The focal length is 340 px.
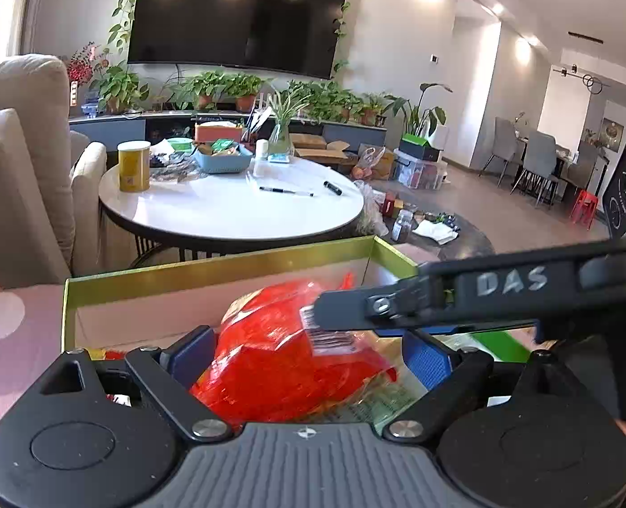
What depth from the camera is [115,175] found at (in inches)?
31.61

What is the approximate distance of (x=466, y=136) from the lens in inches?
150.48

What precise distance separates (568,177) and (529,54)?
190.7 centimetres

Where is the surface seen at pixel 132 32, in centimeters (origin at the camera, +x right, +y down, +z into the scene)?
(-117.4, -145.5, 161.6)

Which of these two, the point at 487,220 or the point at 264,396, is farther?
the point at 487,220

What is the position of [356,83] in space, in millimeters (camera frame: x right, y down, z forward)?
(376, -1468, 2629)

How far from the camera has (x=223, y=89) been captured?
2.050 metres

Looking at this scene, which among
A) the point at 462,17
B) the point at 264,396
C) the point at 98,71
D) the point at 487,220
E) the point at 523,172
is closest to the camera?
the point at 264,396

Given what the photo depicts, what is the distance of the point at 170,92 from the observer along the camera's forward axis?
1984 millimetres

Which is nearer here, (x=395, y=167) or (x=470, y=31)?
(x=395, y=167)

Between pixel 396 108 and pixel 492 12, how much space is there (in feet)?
7.319

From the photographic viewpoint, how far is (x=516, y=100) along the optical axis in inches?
148.63

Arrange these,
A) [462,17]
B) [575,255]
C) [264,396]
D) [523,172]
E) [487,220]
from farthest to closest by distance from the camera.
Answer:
[523,172] → [462,17] → [487,220] → [264,396] → [575,255]

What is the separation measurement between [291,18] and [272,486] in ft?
8.927

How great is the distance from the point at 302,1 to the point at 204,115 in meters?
1.194

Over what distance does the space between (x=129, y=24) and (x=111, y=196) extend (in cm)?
177.3

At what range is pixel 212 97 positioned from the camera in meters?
2.034

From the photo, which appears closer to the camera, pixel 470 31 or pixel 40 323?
pixel 40 323

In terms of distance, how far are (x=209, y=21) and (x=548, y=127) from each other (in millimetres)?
5081

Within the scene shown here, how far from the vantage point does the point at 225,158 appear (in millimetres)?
903

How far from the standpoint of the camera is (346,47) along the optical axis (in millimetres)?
2416

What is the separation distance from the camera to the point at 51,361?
0.192 meters

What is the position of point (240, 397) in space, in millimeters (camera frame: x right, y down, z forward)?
(-36, 71, 154)
